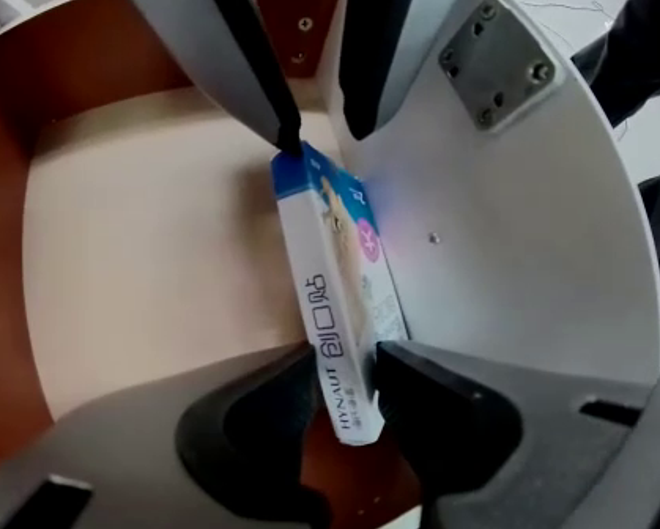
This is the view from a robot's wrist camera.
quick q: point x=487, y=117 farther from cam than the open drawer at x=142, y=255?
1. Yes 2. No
2

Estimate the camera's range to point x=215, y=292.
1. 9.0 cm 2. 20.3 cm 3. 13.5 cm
3

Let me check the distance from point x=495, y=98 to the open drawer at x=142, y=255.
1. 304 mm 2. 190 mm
2

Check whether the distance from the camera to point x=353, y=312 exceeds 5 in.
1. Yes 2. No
2

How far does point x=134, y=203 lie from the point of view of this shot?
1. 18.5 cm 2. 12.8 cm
2

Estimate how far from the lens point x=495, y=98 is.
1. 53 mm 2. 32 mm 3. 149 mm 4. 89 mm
1

